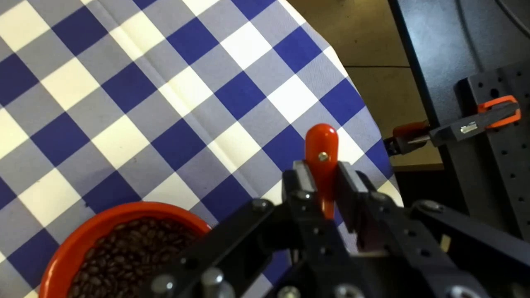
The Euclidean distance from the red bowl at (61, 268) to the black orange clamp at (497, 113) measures 0.43 m.
